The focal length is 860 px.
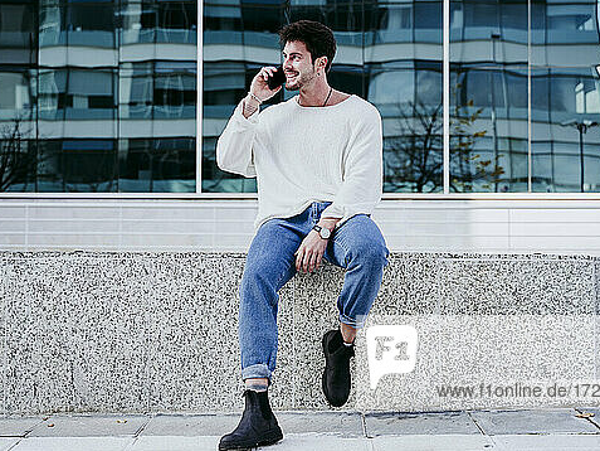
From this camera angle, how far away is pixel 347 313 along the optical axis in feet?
8.65

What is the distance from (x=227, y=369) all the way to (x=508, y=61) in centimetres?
539

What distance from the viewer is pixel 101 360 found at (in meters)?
2.87

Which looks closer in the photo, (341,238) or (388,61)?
(341,238)

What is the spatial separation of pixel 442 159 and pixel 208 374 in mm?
4896

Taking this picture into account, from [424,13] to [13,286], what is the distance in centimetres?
537

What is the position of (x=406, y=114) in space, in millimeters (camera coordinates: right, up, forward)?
(909, 947, 7382)

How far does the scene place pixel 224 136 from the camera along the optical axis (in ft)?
9.24

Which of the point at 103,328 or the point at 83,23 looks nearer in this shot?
the point at 103,328

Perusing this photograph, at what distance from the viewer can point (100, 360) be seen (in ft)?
9.41

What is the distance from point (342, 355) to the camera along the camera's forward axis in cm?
275

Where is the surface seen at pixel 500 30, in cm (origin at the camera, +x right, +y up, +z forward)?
(173, 168, 751)

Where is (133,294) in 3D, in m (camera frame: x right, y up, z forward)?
(-0.56, -0.23, 2.88)

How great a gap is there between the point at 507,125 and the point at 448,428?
5.20 meters

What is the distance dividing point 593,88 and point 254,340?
583 cm

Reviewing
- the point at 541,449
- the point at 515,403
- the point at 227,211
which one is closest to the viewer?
the point at 541,449

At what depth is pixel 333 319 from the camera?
284 centimetres

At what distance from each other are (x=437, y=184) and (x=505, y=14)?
1605 mm

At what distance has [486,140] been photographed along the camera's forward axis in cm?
743

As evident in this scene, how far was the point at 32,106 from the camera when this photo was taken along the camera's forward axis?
748 centimetres

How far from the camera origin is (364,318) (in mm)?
2660

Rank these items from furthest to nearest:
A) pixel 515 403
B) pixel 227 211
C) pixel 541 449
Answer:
pixel 227 211
pixel 515 403
pixel 541 449

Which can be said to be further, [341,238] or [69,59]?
[69,59]
